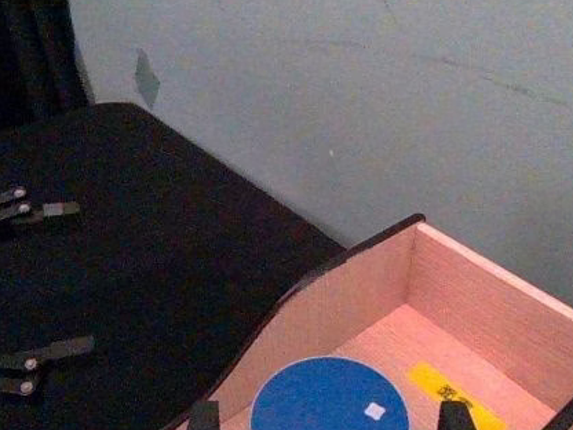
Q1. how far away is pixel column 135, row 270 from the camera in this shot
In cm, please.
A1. around 46.0 cm

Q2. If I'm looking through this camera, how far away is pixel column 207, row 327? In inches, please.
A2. around 15.9 in

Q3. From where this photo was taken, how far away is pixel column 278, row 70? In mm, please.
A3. around 465 mm

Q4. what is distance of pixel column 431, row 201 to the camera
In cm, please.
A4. around 38.1 cm

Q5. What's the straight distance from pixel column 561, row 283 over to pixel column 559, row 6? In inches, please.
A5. around 6.2 in

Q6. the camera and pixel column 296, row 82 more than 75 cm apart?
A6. nope

